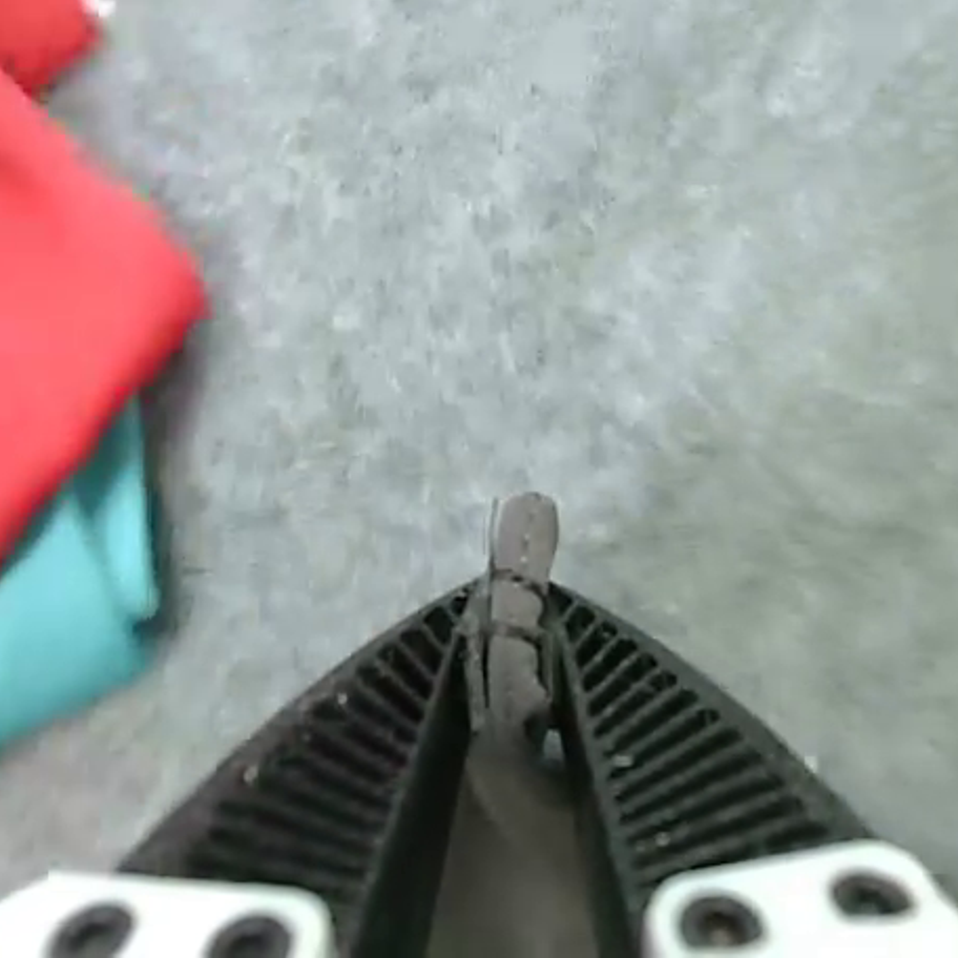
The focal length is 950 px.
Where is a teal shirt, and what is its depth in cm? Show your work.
Pixel: (40, 622)
Endpoints: (0, 569), (129, 677)
Size in the image = √((129 − 0)² + (677 − 569)²) = 168 px
Actual size ≈ 2.7 cm
Depth = focal length × actual size ÷ size in the image = 950 × 2.7 ÷ 168 = 15.3 cm
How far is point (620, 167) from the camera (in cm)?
18.2
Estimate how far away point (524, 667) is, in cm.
12.0
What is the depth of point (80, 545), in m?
0.15
